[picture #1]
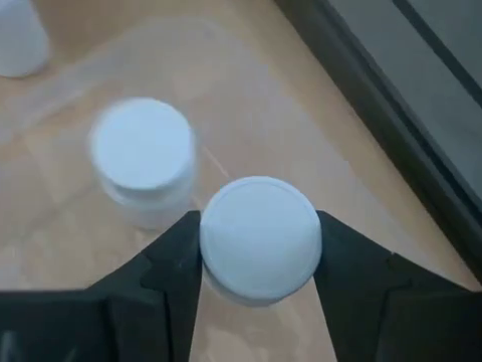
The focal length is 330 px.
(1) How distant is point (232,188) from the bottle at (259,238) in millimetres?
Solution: 17 mm
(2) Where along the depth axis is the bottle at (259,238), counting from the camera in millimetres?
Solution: 93 mm
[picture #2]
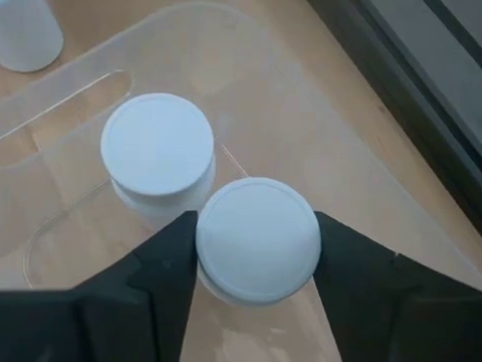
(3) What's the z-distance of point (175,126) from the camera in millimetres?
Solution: 105 mm
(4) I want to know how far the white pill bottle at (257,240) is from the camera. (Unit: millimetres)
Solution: 93 mm
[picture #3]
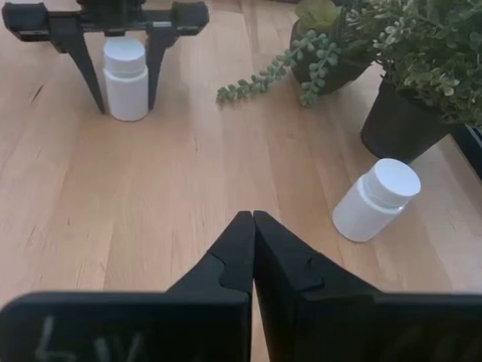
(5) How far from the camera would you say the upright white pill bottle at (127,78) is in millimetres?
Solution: 293 mm
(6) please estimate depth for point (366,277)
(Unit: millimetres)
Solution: 273 mm
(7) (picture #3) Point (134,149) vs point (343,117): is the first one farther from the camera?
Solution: No
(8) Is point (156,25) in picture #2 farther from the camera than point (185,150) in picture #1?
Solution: Yes
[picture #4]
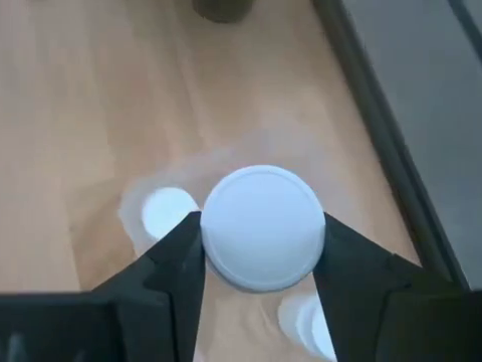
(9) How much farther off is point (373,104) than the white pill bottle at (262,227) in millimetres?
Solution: 224 mm
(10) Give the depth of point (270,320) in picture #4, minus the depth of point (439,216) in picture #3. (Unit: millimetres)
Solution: -60 mm
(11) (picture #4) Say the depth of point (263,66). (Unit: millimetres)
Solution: 330 mm
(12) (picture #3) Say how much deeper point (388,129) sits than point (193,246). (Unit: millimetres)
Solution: 79 mm
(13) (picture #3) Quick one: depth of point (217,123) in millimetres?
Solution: 346 mm
